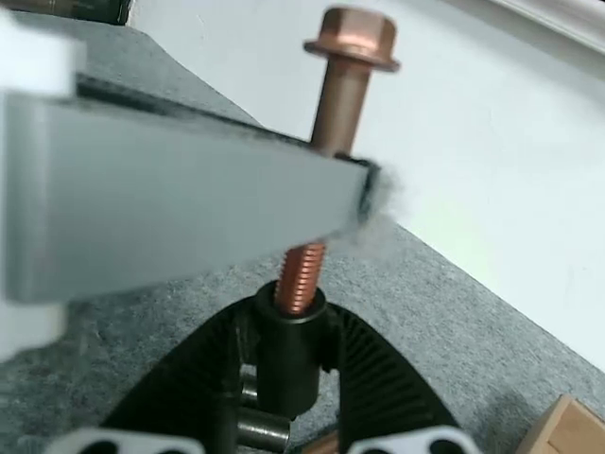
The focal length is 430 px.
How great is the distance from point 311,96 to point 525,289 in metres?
0.323

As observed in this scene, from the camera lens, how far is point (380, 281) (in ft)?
1.268

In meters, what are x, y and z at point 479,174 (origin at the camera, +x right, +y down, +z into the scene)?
(0.169, -0.054, 0.435)

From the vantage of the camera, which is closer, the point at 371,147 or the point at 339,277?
the point at 339,277

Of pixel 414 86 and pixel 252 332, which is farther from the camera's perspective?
pixel 414 86

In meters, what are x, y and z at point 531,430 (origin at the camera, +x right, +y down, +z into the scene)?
(0.145, 0.135, 0.284)

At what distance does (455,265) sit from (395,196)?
0.101 metres

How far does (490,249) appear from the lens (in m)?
0.448

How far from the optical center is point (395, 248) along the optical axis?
0.448 m

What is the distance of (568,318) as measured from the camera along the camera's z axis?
42.3 cm

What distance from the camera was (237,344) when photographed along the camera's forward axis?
4.25 inches

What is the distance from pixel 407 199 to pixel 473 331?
0.541 ft

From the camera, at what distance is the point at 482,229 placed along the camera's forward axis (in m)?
0.447

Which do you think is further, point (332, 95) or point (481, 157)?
point (481, 157)

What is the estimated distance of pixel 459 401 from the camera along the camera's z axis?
30.5 cm

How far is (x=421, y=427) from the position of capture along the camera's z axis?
0.264 ft

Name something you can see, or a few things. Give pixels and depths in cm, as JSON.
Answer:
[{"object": "sleeve", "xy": [285, 355], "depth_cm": 11.8}]

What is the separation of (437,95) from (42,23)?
1.646 ft
